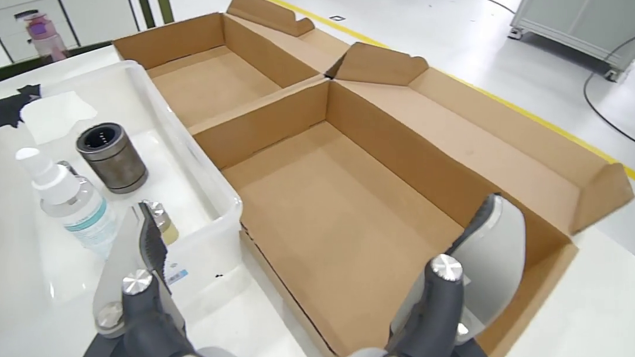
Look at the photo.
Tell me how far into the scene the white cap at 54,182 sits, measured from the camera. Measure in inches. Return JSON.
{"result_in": 8.1}
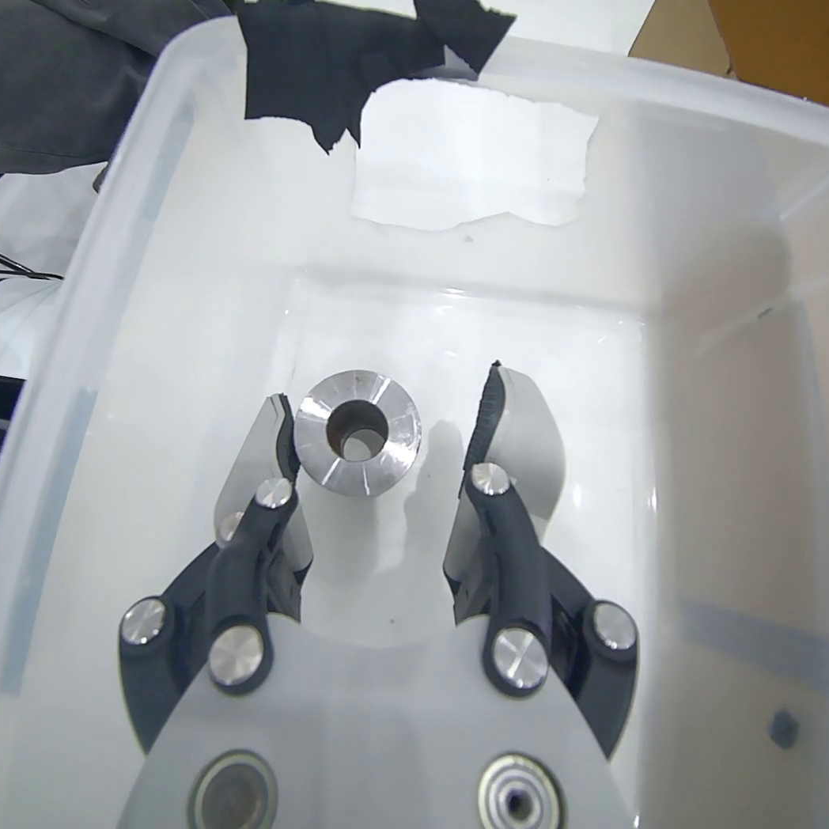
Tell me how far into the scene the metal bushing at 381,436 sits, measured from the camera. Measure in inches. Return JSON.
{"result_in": 4.7}
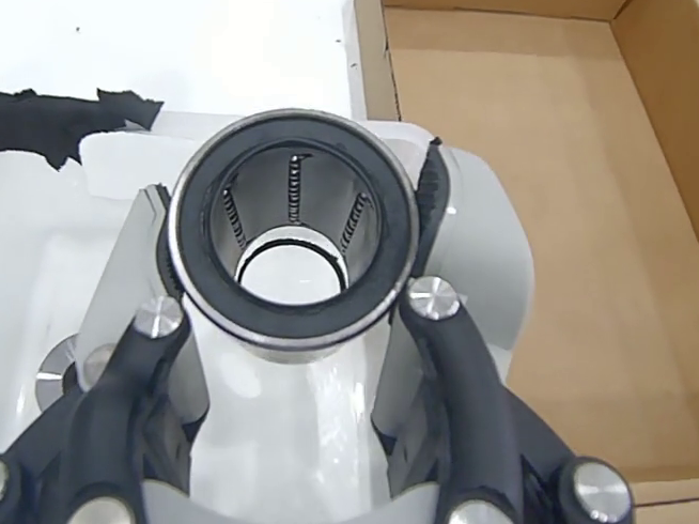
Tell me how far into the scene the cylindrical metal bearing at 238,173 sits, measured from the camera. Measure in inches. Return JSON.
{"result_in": 4.4}
